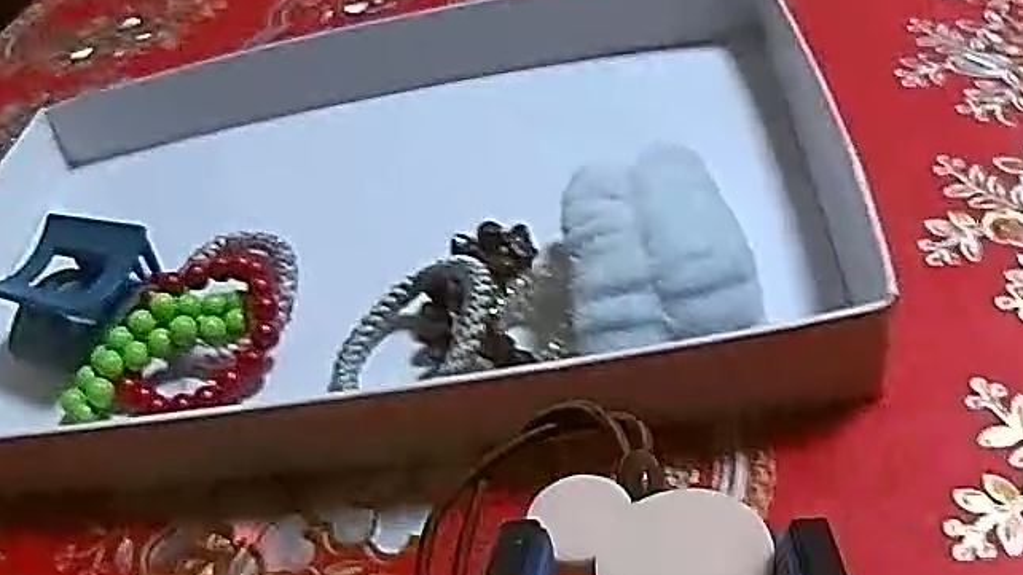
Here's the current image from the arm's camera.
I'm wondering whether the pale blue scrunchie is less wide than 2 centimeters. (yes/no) No
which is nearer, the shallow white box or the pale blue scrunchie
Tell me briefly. The pale blue scrunchie is the nearer one.
